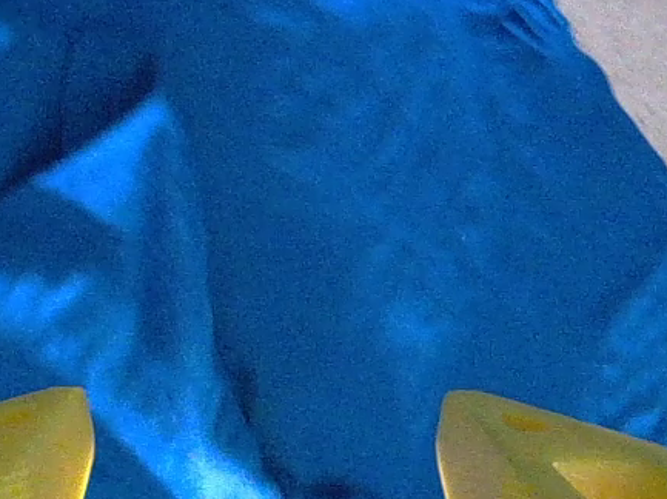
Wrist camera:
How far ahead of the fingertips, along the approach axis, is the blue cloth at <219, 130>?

approximately 12.5 centimeters

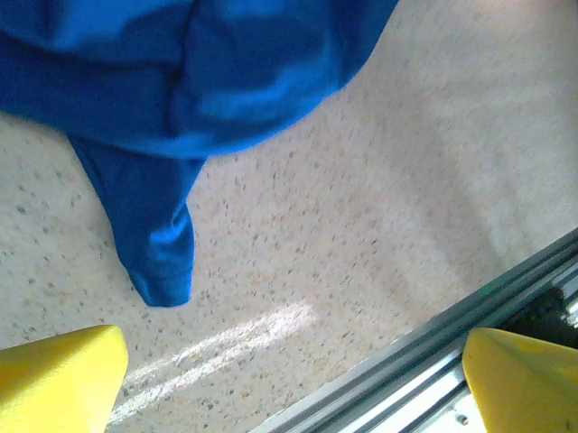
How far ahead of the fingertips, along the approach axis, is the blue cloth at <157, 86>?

approximately 15.7 centimeters

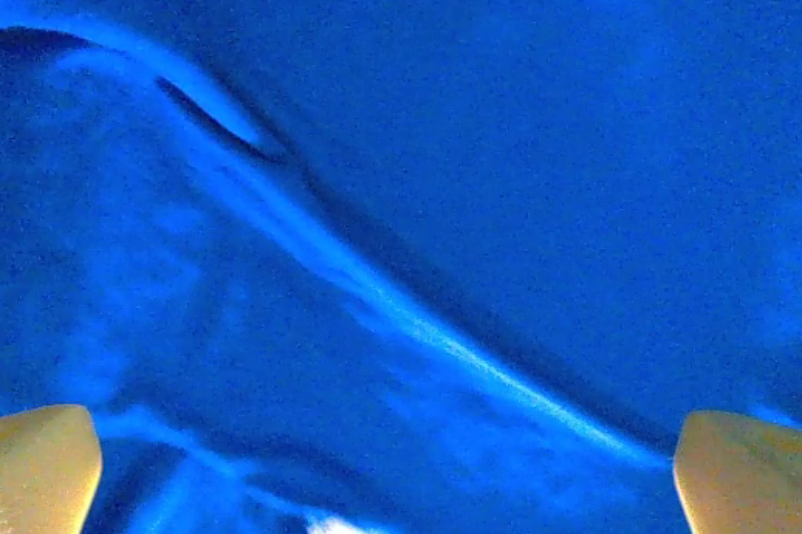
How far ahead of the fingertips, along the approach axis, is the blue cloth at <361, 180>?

approximately 15.3 centimeters

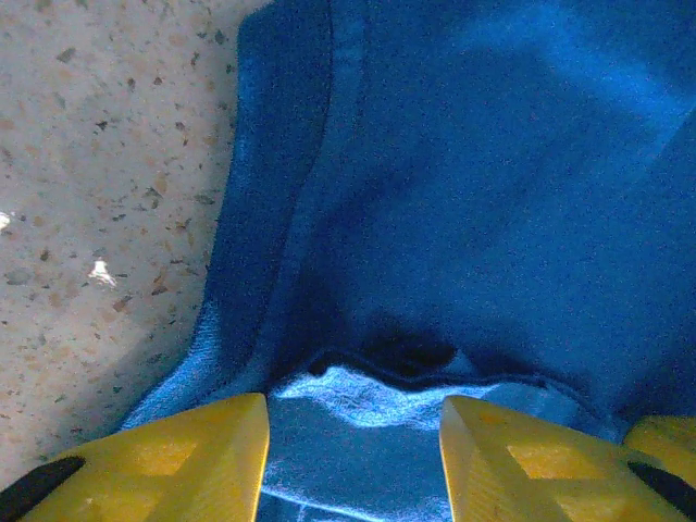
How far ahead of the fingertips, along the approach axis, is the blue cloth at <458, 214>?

approximately 3.4 centimeters

